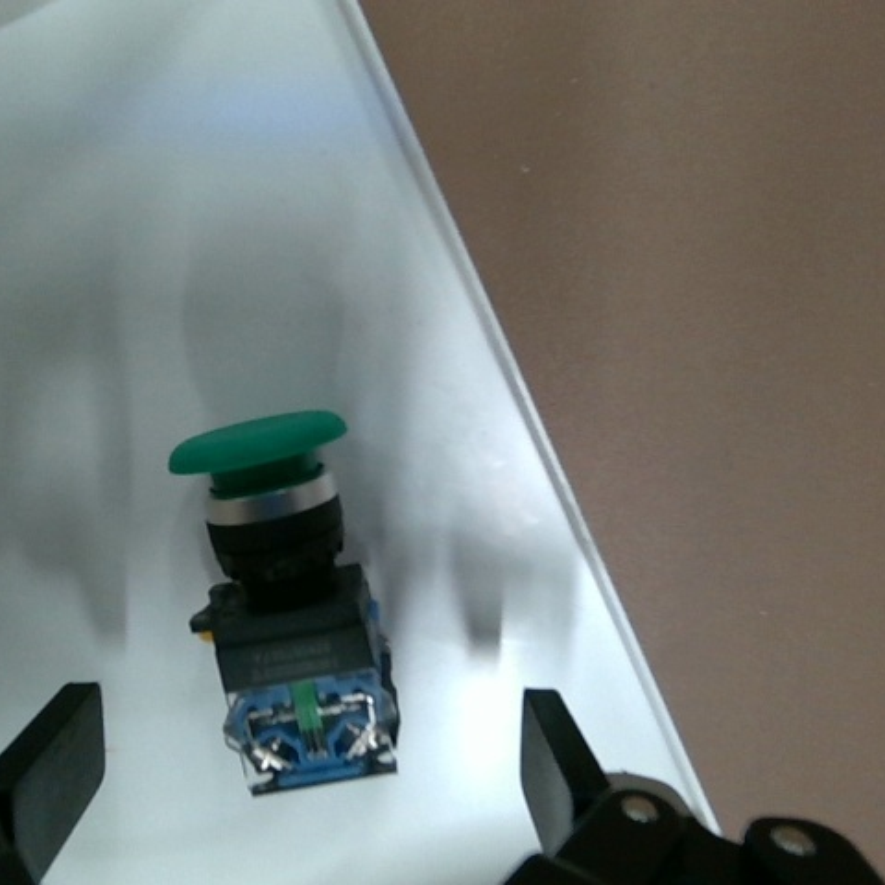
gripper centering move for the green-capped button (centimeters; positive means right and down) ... [-1, -6]
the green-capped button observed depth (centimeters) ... 15
